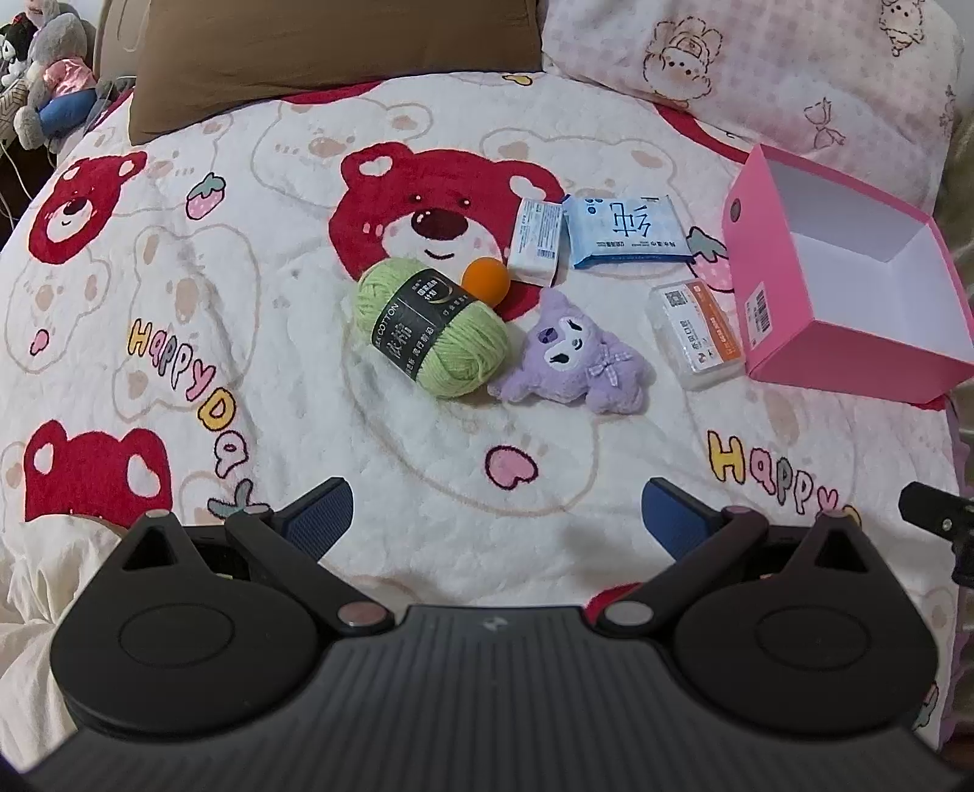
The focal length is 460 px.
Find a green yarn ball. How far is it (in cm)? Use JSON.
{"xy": [428, 325], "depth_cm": 29.6}
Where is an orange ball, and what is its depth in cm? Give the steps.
Pixel: (485, 281)
Edges: (468, 265), (507, 292)
Span in the image = √((507 - 468)² + (292 - 265)²) = 47 px
Physical span ≈ 3.9 cm
Distance from the camera = focal length · physical span / span in the image = 460 · 3.9 / 47 = 38.2 cm
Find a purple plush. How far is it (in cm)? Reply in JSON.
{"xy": [576, 360], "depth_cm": 32.6}
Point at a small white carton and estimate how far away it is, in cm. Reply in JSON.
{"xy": [534, 240], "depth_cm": 39.4}
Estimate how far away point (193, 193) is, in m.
0.437
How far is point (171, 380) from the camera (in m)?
0.335
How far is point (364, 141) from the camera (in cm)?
46.5
